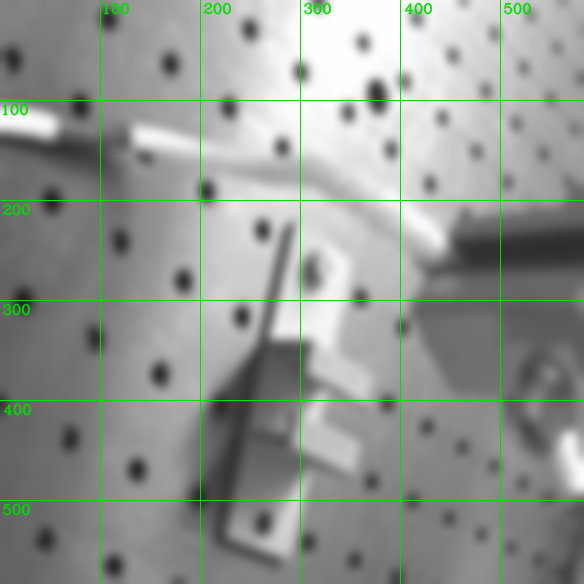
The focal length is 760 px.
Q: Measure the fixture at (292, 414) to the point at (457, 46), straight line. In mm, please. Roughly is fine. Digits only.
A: 164
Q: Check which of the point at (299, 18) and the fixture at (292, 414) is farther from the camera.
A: point at (299, 18)
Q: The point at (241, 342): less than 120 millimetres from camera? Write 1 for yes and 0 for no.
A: 0
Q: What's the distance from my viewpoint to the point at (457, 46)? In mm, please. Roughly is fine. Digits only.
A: 333
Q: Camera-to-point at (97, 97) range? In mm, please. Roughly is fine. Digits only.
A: 230
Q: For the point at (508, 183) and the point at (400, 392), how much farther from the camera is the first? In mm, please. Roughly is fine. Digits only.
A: 53
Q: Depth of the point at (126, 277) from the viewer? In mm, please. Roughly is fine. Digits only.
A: 235
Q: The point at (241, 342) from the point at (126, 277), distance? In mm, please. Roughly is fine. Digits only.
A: 46
